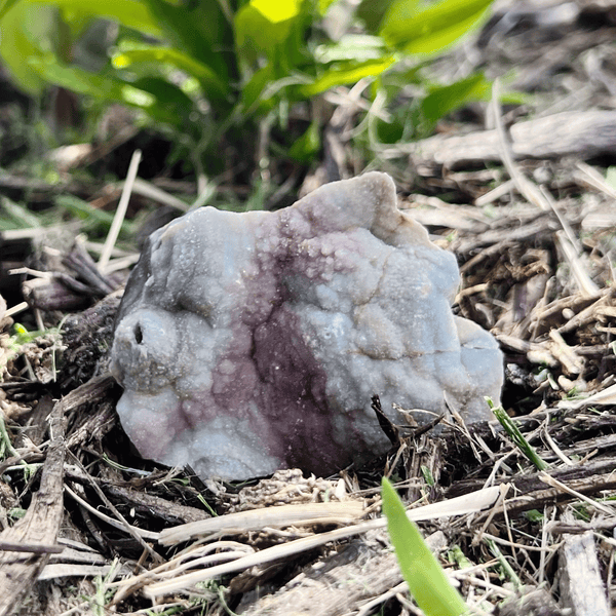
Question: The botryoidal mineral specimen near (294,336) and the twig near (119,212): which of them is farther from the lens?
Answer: twig

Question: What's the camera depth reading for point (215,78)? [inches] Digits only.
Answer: 9.2

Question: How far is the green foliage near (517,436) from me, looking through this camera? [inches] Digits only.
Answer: 6.1

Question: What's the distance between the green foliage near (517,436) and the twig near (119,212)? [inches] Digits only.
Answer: 4.6

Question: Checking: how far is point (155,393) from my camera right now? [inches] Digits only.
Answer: 6.5

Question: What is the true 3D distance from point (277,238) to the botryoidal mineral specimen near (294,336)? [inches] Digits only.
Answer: 0.7

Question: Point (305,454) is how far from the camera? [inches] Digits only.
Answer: 6.5

